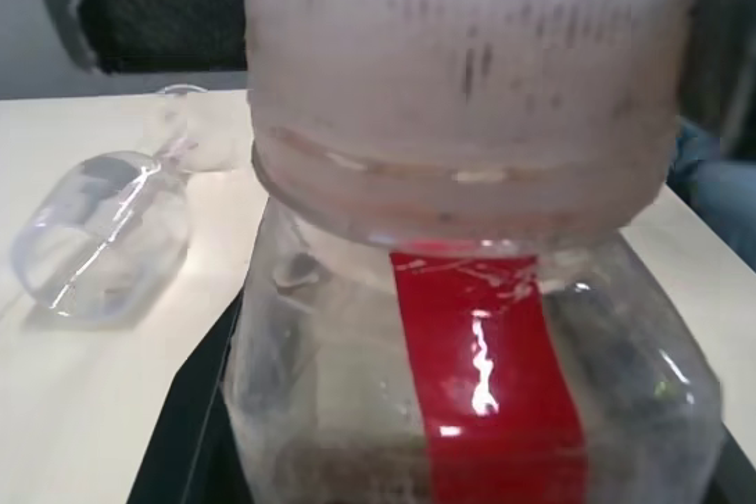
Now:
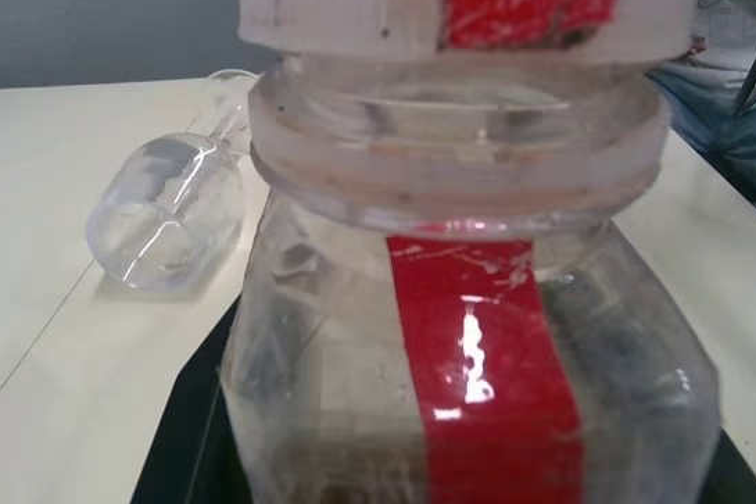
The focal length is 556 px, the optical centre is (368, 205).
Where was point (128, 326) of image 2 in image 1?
[58, 358]
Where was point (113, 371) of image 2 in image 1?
[38, 408]
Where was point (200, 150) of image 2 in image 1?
[142, 170]
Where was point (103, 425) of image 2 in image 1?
[23, 469]
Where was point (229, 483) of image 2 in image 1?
on the gripper
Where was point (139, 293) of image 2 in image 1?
[69, 322]
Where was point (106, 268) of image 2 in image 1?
[34, 295]
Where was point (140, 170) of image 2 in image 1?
[75, 189]
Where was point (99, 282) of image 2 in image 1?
[29, 310]
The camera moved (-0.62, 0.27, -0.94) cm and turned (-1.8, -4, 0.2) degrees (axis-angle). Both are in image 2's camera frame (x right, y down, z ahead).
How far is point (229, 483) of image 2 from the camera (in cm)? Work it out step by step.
In image 1: it moves with the camera, so can't triangulate
Estimated depth ≈ 6.2 cm
